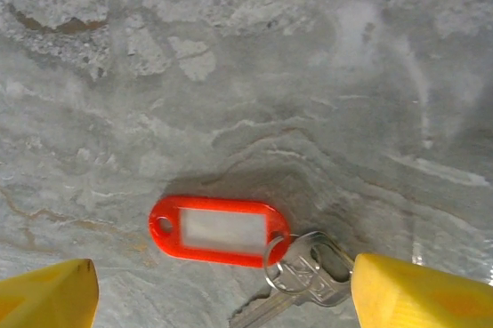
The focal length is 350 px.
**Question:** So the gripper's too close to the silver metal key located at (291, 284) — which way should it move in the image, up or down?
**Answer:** Up.

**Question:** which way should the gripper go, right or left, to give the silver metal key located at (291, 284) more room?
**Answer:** Left.

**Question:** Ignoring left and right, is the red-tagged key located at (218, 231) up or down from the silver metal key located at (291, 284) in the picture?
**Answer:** Up.

